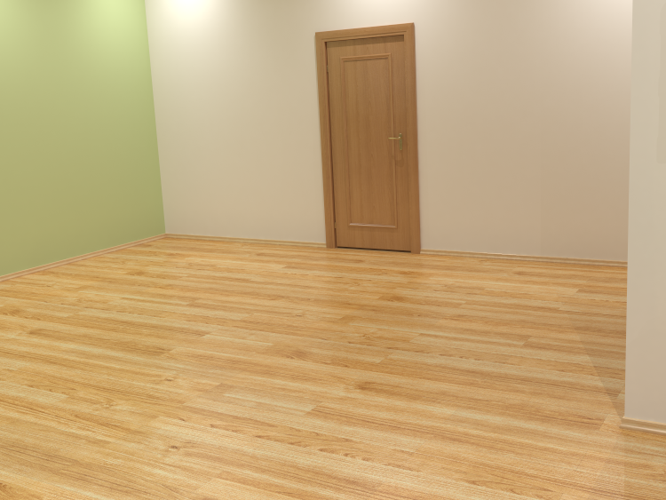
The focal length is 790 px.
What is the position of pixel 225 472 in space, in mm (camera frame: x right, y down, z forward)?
(-450, 936, 3312)

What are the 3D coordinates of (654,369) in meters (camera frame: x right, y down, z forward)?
(1.39, 0.52, 3.45)

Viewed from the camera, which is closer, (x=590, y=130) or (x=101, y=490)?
(x=101, y=490)

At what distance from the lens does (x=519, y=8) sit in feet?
21.5

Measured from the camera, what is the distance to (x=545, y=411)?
3.77 meters

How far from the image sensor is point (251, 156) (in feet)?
27.0

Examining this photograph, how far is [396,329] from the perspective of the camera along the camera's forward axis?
518 centimetres

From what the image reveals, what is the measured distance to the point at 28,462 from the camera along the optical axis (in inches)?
138

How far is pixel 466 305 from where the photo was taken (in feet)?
18.5

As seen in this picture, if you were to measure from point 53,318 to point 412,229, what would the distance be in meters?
3.33

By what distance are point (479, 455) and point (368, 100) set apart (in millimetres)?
4682

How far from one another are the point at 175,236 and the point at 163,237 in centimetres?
14

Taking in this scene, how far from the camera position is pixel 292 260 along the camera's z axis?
7.45m

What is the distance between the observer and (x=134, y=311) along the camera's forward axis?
5929 millimetres

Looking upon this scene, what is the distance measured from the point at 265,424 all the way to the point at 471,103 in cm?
410

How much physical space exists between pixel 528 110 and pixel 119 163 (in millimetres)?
4290

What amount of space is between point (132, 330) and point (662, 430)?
3439mm

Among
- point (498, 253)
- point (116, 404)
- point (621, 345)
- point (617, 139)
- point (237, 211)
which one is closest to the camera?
point (116, 404)

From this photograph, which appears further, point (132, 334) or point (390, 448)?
point (132, 334)

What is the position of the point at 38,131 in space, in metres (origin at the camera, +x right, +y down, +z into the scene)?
(-2.80, -1.12, 7.44)

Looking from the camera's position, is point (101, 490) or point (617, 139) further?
point (617, 139)

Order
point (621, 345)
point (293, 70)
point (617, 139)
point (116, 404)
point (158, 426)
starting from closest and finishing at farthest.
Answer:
point (158, 426) < point (116, 404) < point (621, 345) < point (617, 139) < point (293, 70)

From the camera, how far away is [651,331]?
342 cm
